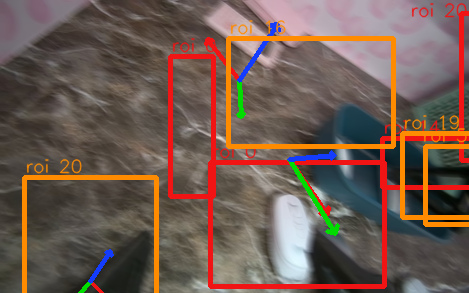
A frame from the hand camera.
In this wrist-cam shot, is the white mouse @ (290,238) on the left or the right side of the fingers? right
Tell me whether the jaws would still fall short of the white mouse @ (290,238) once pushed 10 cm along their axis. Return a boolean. false
